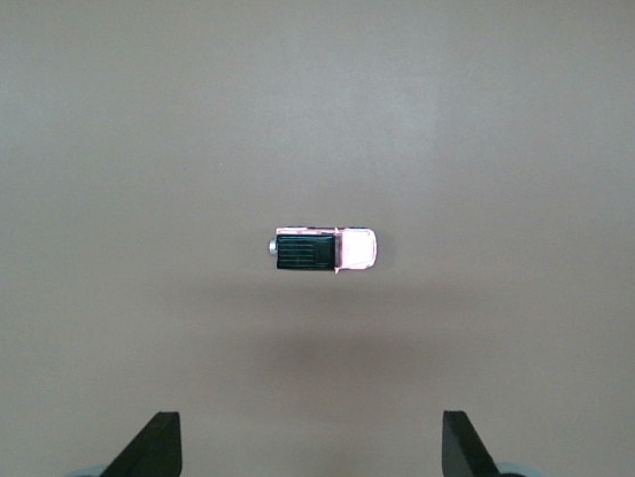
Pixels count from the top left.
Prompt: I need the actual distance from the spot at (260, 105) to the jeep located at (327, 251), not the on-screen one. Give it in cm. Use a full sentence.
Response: Going straight from the spot at (260, 105) to the jeep located at (327, 251) covers 20.4 cm.

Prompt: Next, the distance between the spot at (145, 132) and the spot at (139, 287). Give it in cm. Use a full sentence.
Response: The distance from the spot at (145, 132) to the spot at (139, 287) is 20.5 cm.

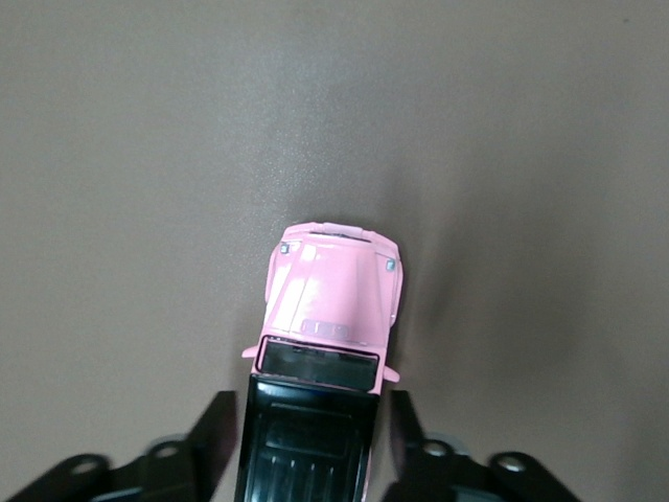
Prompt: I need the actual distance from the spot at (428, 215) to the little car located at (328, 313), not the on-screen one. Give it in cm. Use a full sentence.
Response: Going straight from the spot at (428, 215) to the little car located at (328, 313) covers 6.1 cm.

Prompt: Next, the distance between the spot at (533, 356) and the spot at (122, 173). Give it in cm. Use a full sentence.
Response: The distance from the spot at (533, 356) to the spot at (122, 173) is 19.6 cm.

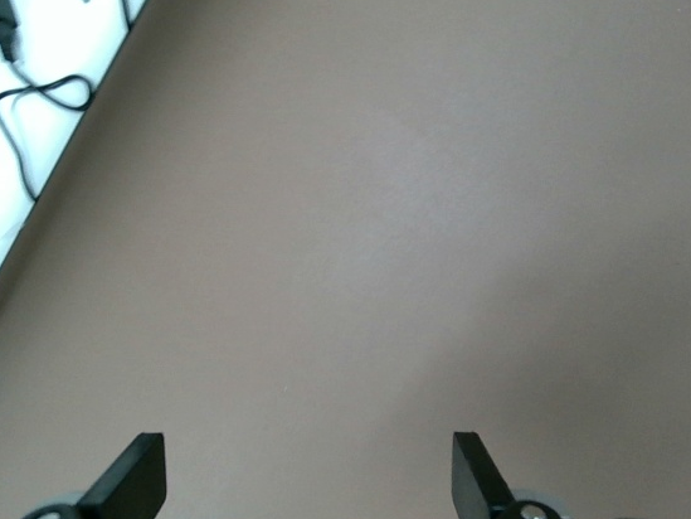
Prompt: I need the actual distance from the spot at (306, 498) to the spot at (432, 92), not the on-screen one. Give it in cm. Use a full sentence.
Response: Going straight from the spot at (306, 498) to the spot at (432, 92) covers 40.2 cm.

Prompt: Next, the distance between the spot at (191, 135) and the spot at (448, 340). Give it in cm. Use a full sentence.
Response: The distance from the spot at (191, 135) to the spot at (448, 340) is 32.2 cm.

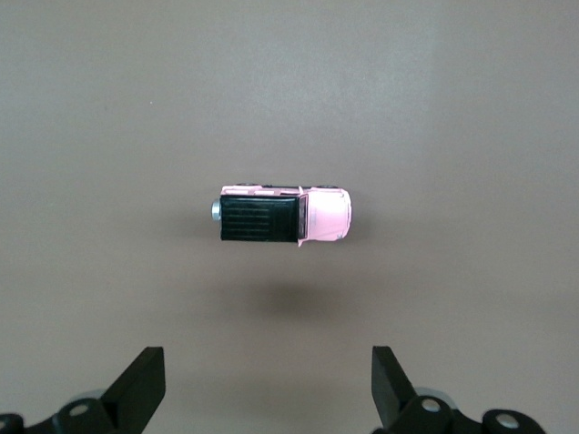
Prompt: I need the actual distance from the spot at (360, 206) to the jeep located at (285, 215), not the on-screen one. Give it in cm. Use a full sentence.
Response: Going straight from the spot at (360, 206) to the jeep located at (285, 215) covers 8.9 cm.

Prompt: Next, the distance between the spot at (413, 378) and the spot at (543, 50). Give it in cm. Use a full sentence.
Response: The distance from the spot at (413, 378) to the spot at (543, 50) is 35.7 cm.

